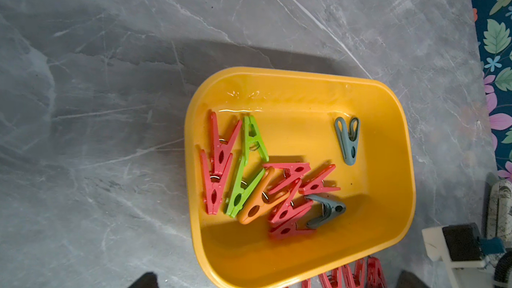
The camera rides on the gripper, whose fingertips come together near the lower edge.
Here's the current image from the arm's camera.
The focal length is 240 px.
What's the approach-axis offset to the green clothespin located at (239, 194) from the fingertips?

Looking down the gripper's axis, the fingertips are behind the green clothespin located at (239, 194) by 13.1cm.

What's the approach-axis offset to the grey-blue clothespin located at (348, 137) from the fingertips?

Looking down the gripper's axis, the fingertips are behind the grey-blue clothespin located at (348, 137) by 21.8cm.

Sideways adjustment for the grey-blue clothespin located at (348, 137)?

Measured sideways from the fingers, the position of the grey-blue clothespin located at (348, 137) is 8.3cm right.

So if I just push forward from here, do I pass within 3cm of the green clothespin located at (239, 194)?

No

